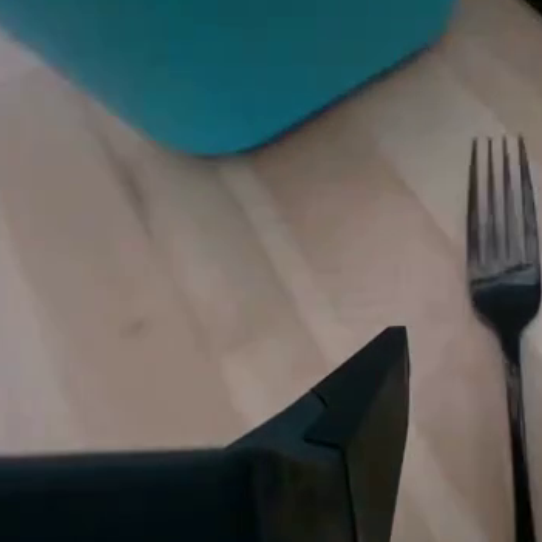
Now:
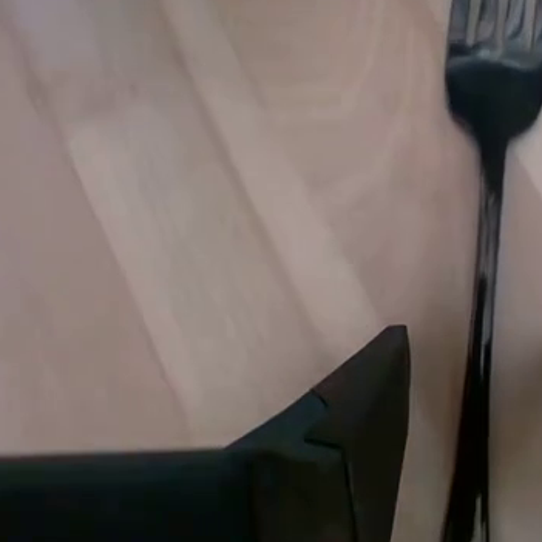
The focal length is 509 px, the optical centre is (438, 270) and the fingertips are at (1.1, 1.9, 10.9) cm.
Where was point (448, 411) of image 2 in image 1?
[502, 523]
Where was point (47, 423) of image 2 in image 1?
out of view
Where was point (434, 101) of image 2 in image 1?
[465, 310]
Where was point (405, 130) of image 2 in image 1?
[447, 333]
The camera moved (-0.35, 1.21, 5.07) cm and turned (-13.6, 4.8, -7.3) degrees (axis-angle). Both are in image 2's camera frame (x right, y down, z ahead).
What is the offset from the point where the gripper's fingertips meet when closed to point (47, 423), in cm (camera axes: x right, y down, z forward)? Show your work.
Same point in image 1: out of view, so can't triangulate
Depth by eye ≈ 10.4 cm
Right of the camera = (x - centre x) * depth / focal length = (47 - 438) * 10.4 / 509 = -8.0 cm
Down from the camera = (y - centre y) * depth / focal length = (423 - 270) * 10.4 / 509 = 3.1 cm
From the fingertips = (right, down, depth) - fingertips = (-8.0, 3.1, 10.4) - (1.1, 1.9, 10.9) = (-9.1, 1.2, -0.5) cm
Between the fingers? no
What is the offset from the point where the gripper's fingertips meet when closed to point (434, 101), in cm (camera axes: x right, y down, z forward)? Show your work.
Same point in image 1: (465, 310)
Lens distortion: small
Without the rotation = (465, 310) rotated by (13.6, -4.8, 7.3) degrees = (425, 189)
Shift in y = 189 - 101 = 88 px
Pixels from centre = 189 - 270 = -81 px
Depth = (focal length * move down - pixels from centre * move ahead) / shift = (509 * 1.21 - (-81) * 5.07) / 88 = (615.89 - (-410.67)) / 88 = 1026.56 / 88 = 11.7 cm
Right of the camera = (x - centre x) * depth / focal length = (434 - 438) * 11.7 / 509 = -0.1 cm
Down from the camera = (y - centre y) * depth / focal length = (101 - 270) * 11.7 / 509 = -3.9 cm
From the fingertips = (right, down, depth) - fingertips = (-0.1, -3.9, 11.7) - (1.1, 1.9, 10.9) = (-1.2, -5.8, 0.8) cm
Between the fingers? no
